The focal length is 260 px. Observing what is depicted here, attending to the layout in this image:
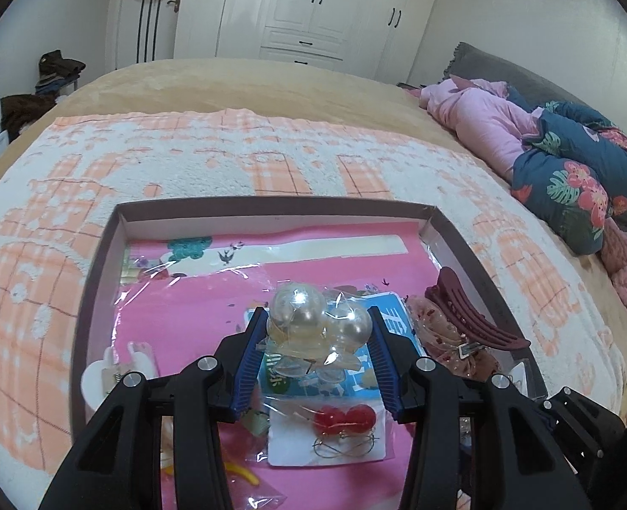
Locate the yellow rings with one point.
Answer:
[242,473]

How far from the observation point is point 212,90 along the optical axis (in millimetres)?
523

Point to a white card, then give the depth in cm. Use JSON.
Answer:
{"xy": [294, 441], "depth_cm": 11.3}

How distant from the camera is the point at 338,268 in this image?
214 millimetres

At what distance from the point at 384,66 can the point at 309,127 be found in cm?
253.4

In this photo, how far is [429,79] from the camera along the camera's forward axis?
1.999 metres

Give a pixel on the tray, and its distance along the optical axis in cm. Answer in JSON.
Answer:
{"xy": [99, 253], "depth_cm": 12.6}

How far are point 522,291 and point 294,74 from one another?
3.509 feet

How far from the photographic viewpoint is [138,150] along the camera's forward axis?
26.8 centimetres

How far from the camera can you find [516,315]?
22.2cm

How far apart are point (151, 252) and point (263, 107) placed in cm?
41.1

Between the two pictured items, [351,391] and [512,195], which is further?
[512,195]

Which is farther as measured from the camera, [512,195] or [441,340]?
[512,195]

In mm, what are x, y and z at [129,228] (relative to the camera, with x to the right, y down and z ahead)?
(-146, -20, 169)

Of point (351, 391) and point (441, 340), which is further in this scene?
point (441, 340)

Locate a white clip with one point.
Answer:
(115, 363)

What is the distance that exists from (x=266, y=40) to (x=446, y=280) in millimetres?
2514

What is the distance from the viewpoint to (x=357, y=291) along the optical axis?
202 millimetres

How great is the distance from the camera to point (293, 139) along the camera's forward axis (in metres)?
0.352

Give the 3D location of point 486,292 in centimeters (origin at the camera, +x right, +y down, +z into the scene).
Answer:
(16.0, 3.5, 20.1)

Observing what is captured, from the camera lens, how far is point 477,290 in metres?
0.210
